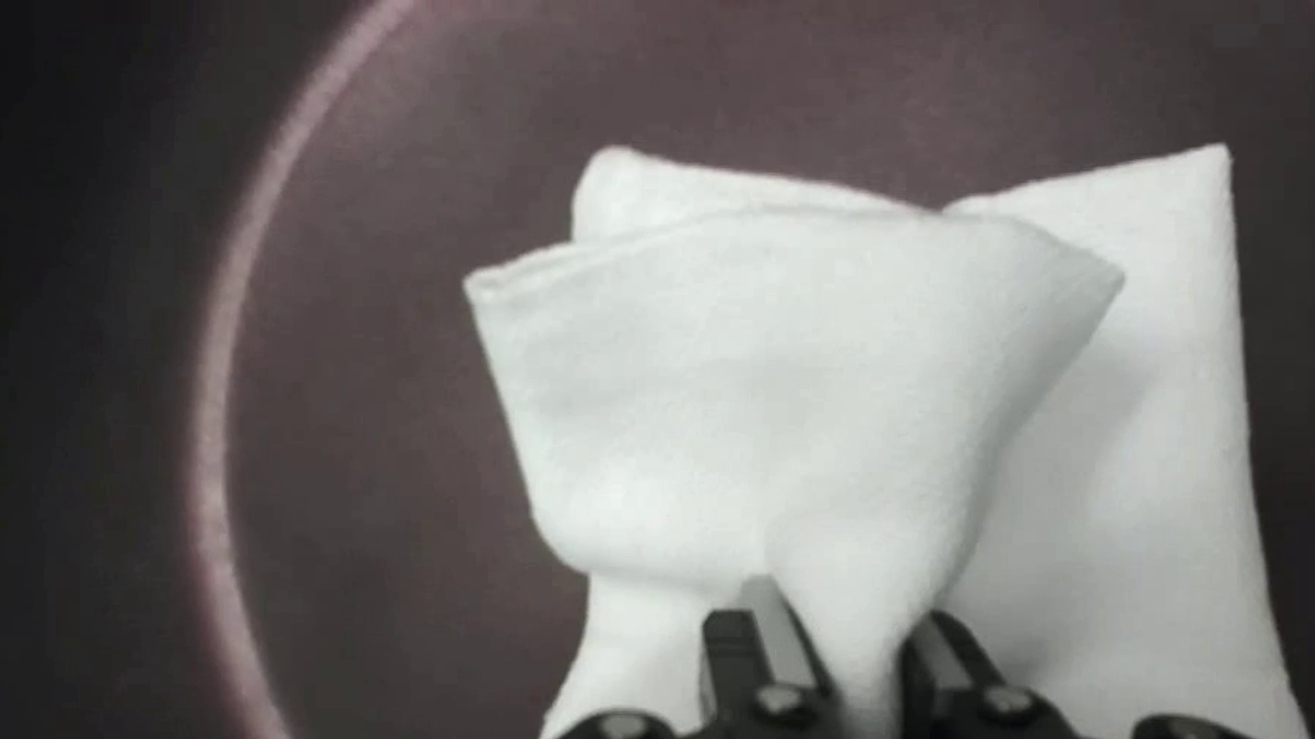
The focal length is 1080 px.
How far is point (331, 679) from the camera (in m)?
0.216
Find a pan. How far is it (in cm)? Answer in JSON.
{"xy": [205, 602], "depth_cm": 21.3}
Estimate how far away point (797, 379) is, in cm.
15.1
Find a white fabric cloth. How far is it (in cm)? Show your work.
Location: (841, 400)
Opposite edges: (523, 477), (1245, 435)
Apparent size = √((1245 - 523)² + (477 - 435)²) = 723 px
True size ≈ 10.8 cm
Depth = focal length × true size / apparent size = 1080 × 10.8 / 723 = 16.1 cm
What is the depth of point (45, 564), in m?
0.193
